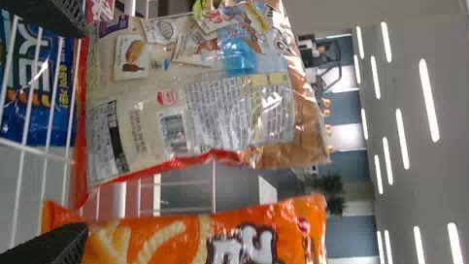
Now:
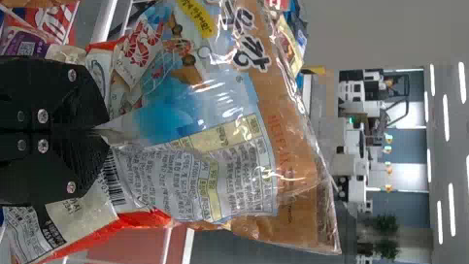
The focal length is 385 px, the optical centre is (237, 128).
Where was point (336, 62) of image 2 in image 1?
hidden
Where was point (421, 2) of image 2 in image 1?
out of view
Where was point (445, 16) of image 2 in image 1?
out of view
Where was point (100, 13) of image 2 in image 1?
out of view
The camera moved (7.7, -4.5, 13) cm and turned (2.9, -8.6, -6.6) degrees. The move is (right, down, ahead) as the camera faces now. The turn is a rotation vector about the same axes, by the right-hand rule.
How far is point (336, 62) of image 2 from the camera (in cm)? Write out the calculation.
Same point in image 1: hidden, so can't triangulate
Depth by eye ≈ 210.2 cm
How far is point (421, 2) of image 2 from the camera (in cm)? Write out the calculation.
Same point in image 1: out of view, so can't triangulate
Depth by eye ≈ 165.8 cm
